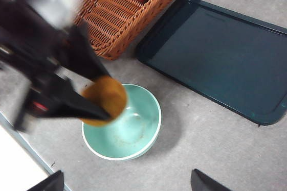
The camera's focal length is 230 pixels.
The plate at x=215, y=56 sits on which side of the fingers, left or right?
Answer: Easy: right.
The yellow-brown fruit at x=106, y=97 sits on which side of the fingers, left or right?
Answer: Easy: left.
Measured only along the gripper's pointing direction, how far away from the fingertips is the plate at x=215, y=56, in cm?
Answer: Looks like 29.5 centimeters.
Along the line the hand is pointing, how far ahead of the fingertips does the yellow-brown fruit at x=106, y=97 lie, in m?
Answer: 0.141 meters or so.
